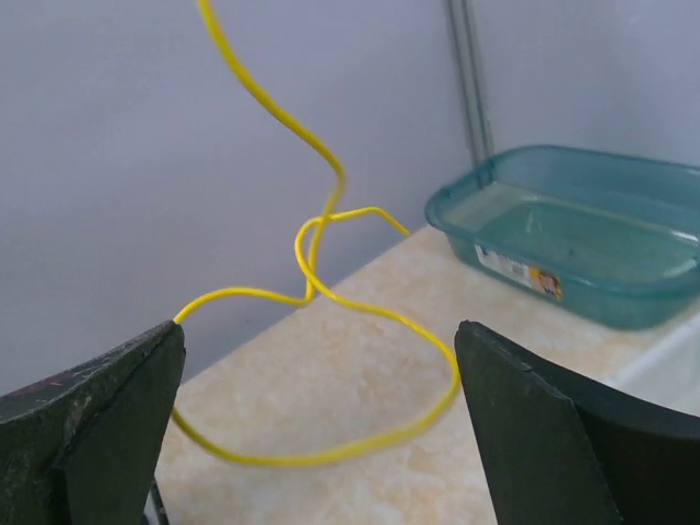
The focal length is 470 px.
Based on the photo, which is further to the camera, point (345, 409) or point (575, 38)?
point (575, 38)

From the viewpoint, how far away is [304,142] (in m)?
0.699

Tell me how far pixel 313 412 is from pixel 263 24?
0.499m

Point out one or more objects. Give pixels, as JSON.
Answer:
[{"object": "yellow cable", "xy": [330, 219]}]

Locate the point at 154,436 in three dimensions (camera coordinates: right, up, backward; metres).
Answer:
(-0.051, -0.045, -0.120)

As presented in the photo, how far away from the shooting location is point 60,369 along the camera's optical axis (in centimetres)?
61.5

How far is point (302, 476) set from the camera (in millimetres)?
488

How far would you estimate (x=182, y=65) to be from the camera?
582 mm

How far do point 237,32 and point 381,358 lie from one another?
0.455 meters

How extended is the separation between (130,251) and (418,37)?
0.539m

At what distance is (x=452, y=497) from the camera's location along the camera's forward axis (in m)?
0.429

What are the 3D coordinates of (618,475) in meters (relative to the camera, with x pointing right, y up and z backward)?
(0.039, -0.031, -0.068)

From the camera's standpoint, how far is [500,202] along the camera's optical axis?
797 mm

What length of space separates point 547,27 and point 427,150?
0.252 meters

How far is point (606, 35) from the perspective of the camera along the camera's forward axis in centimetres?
60.9

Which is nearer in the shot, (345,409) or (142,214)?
(345,409)

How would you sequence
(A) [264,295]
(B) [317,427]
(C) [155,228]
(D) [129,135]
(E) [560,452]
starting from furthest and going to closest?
(A) [264,295], (C) [155,228], (D) [129,135], (B) [317,427], (E) [560,452]

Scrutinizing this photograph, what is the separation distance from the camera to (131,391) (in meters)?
0.106
